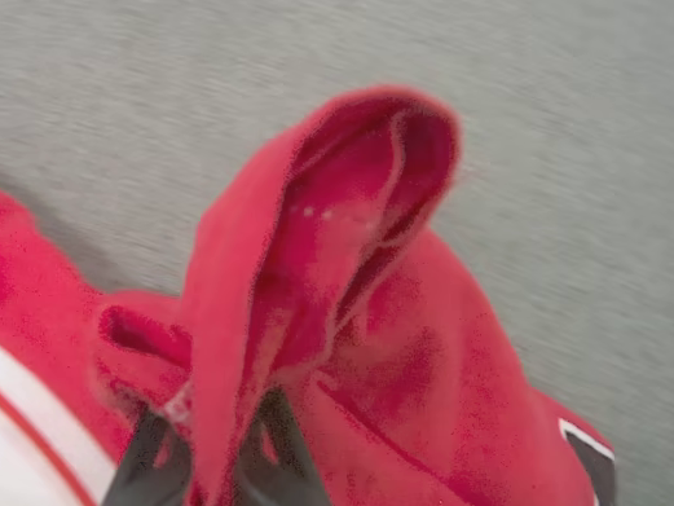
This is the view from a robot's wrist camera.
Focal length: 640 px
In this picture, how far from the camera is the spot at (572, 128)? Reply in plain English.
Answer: Approximately 10.2 inches.
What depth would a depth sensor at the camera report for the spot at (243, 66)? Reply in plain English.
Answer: I'd estimate 9.6 inches.
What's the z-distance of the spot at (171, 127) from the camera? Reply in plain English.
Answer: Estimated at 9.0 inches.
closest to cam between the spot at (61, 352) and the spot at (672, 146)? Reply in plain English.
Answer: Pretty sure it's the spot at (61, 352).
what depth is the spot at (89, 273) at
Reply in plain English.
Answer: The depth is 8.1 inches.
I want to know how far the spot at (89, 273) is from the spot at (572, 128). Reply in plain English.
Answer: I get 7.2 inches.
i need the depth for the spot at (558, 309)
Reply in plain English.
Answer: Roughly 9.0 inches.
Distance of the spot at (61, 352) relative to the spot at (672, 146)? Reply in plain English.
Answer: I'd say 9.0 inches.
